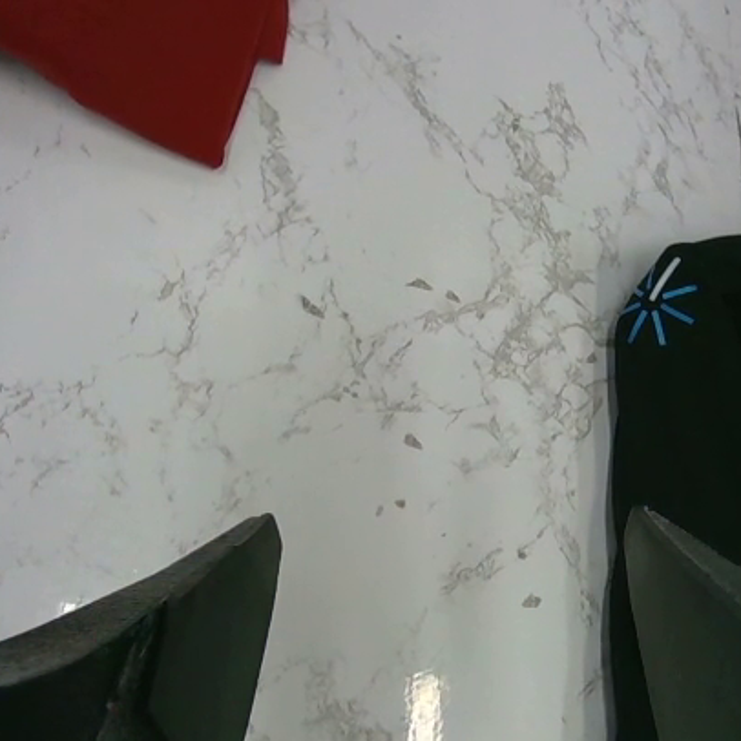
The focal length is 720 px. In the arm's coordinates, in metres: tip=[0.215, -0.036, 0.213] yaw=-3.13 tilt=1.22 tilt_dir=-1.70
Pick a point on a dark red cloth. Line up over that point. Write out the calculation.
Dark red cloth: pixel (157, 64)
Where the gripper would land: (306, 609)
Offset right in the picture ≈ -0.094 m
Offset up in the picture ≈ 0.261 m
Picture right, in the arm's axes = (cos(yaw), sin(yaw)) = (cos(-3.13), sin(-3.13)) = (-1.000, -0.012)
Picture up, in the arm's axes = (-sin(yaw), cos(yaw)) = (0.012, -1.000)
Move = offset right × picture right + offset up × picture up = -0.094 × (-1.000, -0.012) + 0.261 × (0.012, -1.000) = (0.097, -0.260) m
New position = tip + move = (0.215, -0.036) + (0.097, -0.260) = (0.312, -0.296) m
Length of the move = √(0.097² + (-0.260)²) = 0.278 m
Lined up before the move (within 0.02 m)? 0.278 ≥ 0.02, so no
